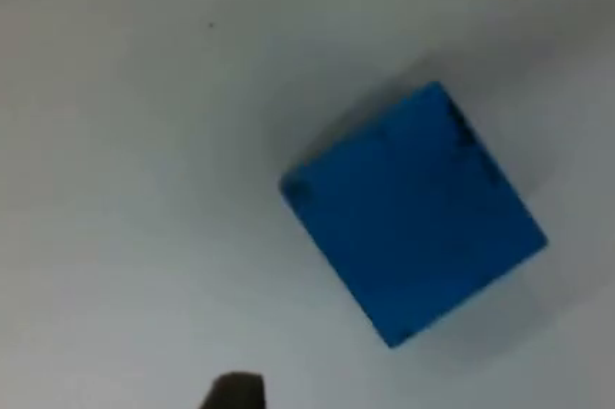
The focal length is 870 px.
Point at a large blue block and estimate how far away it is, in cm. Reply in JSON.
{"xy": [414, 213], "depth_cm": 21.7}
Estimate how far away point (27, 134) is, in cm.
26.0
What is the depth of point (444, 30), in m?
0.263
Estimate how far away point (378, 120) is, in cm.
21.7
